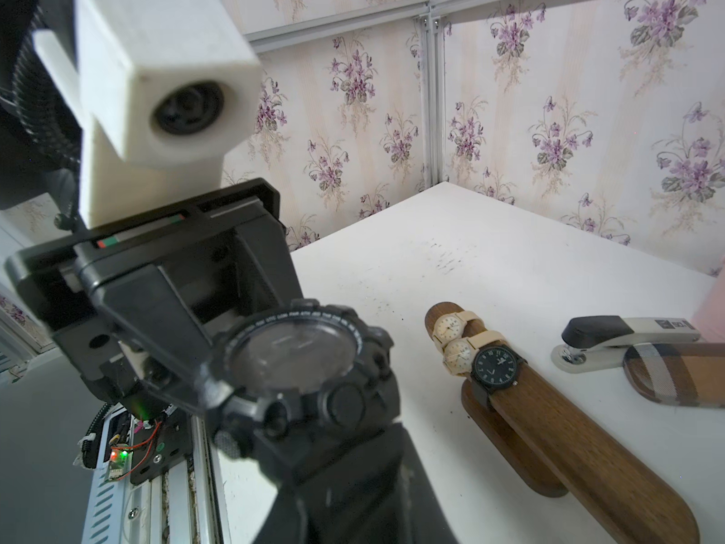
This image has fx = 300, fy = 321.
Operator: Order the wooden stand @ (573, 448) and the black-dial watch @ (495, 370) by distance to the camera: which is closest?
Robot: wooden stand
Operator: Is the spot at (120, 496) more in the foreground than the spot at (486, 385)? Return a boolean.
Robot: False
Operator: Which has the lower depth value, the spot at (510, 440) or the spot at (444, 256)?
Robot: spot at (510, 440)
